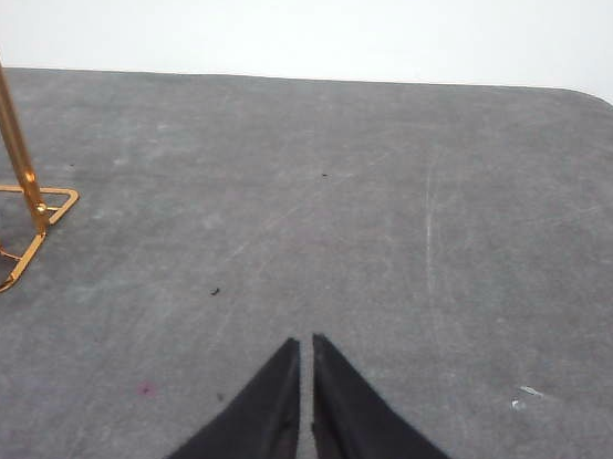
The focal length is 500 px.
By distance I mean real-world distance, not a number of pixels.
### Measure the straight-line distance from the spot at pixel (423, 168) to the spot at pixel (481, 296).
The straight-line distance between the spot at pixel (423, 168) and the spot at pixel (481, 296) is 18.0 cm.

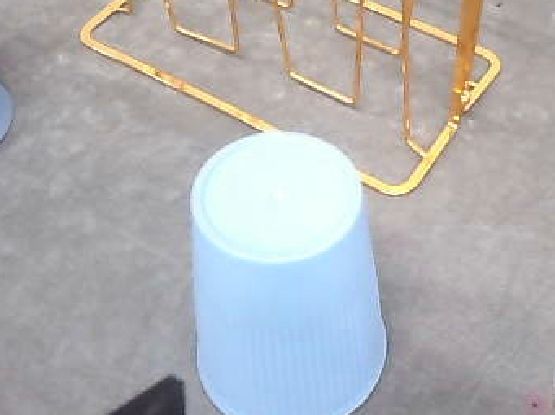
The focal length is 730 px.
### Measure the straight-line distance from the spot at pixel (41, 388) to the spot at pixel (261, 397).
The straight-line distance between the spot at pixel (41, 388) and the spot at pixel (261, 397) is 10.0 cm.

